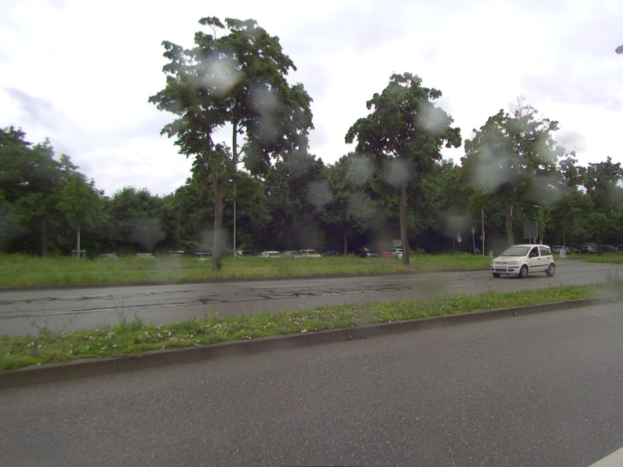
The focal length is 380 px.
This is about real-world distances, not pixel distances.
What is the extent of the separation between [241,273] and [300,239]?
3122 centimetres

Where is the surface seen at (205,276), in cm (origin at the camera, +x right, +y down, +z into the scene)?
(-458, 178, 1686)

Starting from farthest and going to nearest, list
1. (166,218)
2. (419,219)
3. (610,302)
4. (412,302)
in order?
(419,219)
(166,218)
(610,302)
(412,302)

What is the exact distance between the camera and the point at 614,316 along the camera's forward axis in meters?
7.45

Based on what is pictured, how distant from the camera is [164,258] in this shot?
914 inches

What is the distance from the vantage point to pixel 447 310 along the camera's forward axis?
6911 millimetres

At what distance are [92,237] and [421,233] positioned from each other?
47.9m

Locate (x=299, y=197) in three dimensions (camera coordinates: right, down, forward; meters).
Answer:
(-1.44, -4.38, 47.97)

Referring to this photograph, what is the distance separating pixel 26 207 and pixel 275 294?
27.8 m

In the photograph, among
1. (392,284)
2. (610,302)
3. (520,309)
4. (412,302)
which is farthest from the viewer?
(392,284)

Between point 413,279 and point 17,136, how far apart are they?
37867 mm

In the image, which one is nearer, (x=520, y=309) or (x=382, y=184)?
(x=520, y=309)

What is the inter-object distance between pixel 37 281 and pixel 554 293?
16.5 m

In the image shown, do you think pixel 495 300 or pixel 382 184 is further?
pixel 382 184

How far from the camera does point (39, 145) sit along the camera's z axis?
3156cm

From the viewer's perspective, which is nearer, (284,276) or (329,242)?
(284,276)

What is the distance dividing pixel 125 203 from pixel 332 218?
2103cm

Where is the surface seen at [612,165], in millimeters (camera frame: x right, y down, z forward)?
(44173, -9581, 54383)

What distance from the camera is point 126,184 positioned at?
39.9 meters

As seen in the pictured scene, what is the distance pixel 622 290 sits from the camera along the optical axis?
1000 cm

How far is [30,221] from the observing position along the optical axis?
3074 centimetres

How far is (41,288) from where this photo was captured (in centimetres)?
1393

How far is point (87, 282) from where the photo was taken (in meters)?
14.7
